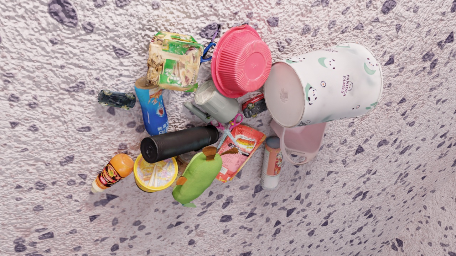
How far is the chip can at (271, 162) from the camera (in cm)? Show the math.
Edge pixels: (275, 136), (268, 189)
True span across the line of sight ~ 19.8 cm
Apparent span = sqrt((275 - 268)**2 + (189 - 136)**2) = 53 px
Focal length ~ 330 px
Depth = focal length * true span / apparent span = 330 * 19.8 / 53 = 123.3 cm
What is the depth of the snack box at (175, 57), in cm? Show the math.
Edge pixels: (178, 33), (169, 89)
True span across the line of sight ~ 13.0 cm
Apparent span = sqrt((178 - 169)**2 + (89 - 33)**2) = 57 px
Depth = focal length * true span / apparent span = 330 * 13.0 / 57 = 75.3 cm
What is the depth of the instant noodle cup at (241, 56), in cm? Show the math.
Edge pixels: (241, 25), (241, 96)
True span across the line of sight ~ 18.4 cm
Apparent span = 96 - 25 = 71 px
Depth = focal length * true span / apparent span = 330 * 18.4 / 71 = 85.5 cm
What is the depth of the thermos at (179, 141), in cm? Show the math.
Edge pixels: (140, 152), (218, 132)
True span across the line of sight ~ 22.3 cm
Apparent span = sqrt((218 - 140)**2 + (152 - 132)**2) = 81 px
Depth = focal length * true span / apparent span = 330 * 22.3 / 81 = 90.9 cm
